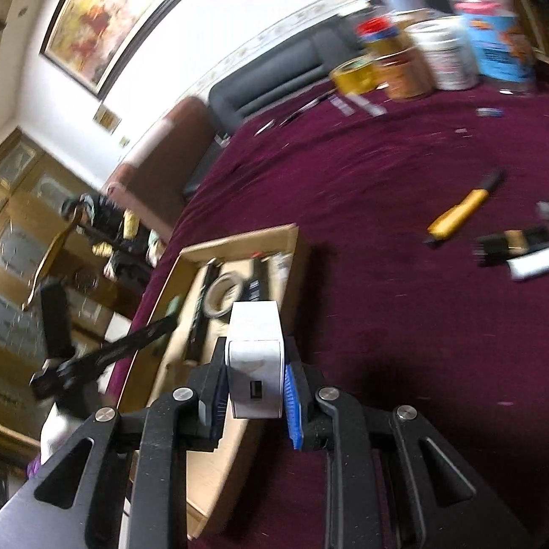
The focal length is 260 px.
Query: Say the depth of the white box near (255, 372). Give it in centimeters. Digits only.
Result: 10.3
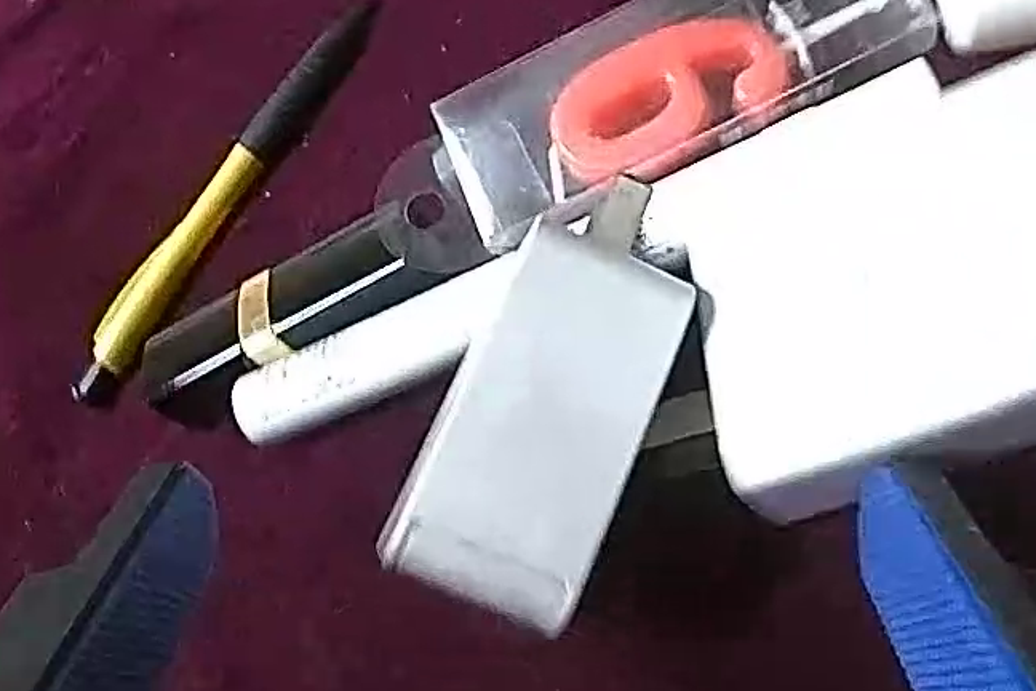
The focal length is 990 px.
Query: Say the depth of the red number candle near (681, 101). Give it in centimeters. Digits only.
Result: 16.5
